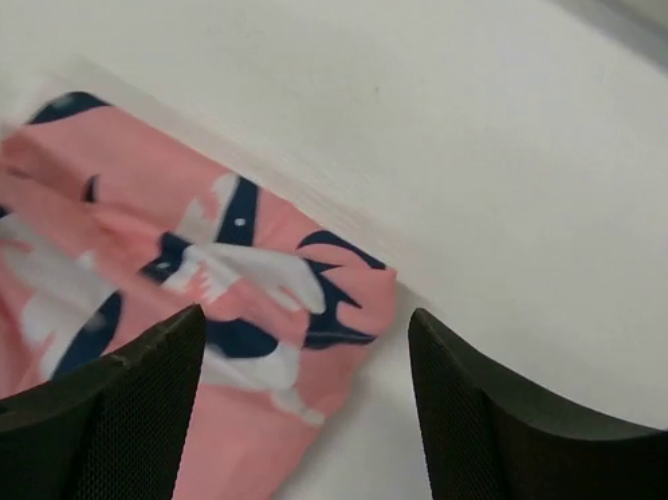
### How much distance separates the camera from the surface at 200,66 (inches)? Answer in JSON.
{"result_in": 13.0}

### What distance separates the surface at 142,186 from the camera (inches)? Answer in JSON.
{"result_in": 11.8}

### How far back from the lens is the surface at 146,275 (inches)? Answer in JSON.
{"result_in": 10.3}

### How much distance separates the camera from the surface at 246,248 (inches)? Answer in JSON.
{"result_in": 10.2}

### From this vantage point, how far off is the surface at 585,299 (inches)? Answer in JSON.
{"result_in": 11.3}

